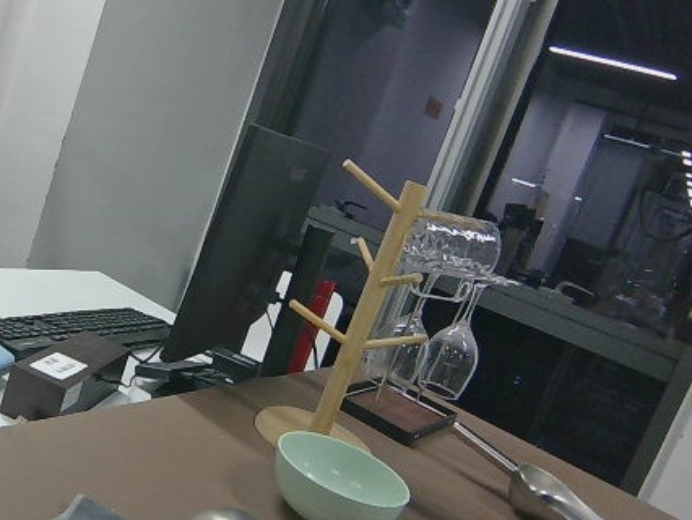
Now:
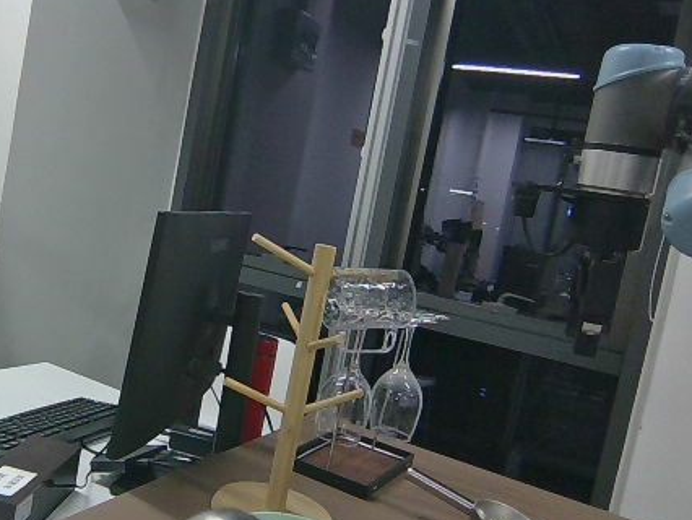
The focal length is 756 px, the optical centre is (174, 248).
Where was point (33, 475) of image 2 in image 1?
[83, 366]
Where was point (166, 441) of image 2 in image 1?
[209, 361]
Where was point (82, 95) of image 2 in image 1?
[167, 15]
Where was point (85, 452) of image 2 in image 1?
[131, 357]
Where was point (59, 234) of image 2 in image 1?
[122, 153]
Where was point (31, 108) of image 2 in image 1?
[115, 20]
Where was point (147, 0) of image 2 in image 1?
out of view
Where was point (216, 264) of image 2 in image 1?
[292, 193]
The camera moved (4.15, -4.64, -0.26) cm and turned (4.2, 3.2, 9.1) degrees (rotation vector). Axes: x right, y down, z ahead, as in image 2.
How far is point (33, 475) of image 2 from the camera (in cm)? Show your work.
Same point in image 1: (83, 366)
Lens distortion: small
With the camera's turn undone = (83, 366) rotated by (-4.2, -3.2, -9.1) degrees = (63, 441)
Parallax in y = 441 − 475 = -34 px
Pixels from centre = 441 − 248 = 193 px
Depth = (focal length × move down − pixels from centre × move ahead) / parallax = (756 × (-4.64) − 193 × (-0.26)) / (-34) = (-3507.84 − (-50.18)) / (-34) = -3457.66 / (-34) = 101.7 cm
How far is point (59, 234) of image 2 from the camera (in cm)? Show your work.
Same point in image 1: (122, 153)
Lens distortion: small
With the camera's turn undone = (122, 153) rotated by (-4.2, -3.2, -9.1) degrees = (70, 221)
Parallax in y = 221 − 234 = -13 px
Pixels from centre = 221 − 248 = -27 px
Depth = (focal length × move down − pixels from centre × move ahead) / parallax = (756 × (-4.64) − (-27) × (-0.26)) / (-13) = (-3507.84 − 7.02) / (-13) = -3514.86 / (-13) = 270.4 cm
